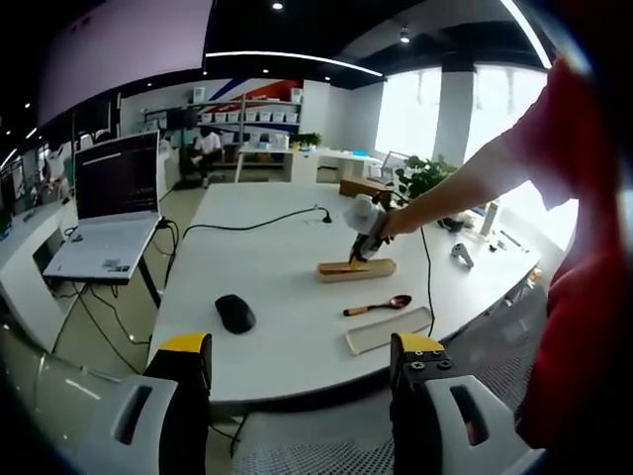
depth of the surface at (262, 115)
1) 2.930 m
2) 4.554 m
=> 2)
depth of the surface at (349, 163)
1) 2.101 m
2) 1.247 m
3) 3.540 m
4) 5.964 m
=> 3)
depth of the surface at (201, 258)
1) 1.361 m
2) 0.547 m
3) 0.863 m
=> 2)
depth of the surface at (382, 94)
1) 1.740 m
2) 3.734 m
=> 2)
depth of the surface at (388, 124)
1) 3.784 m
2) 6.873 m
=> 1)
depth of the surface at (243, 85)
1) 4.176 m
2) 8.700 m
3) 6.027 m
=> 1)
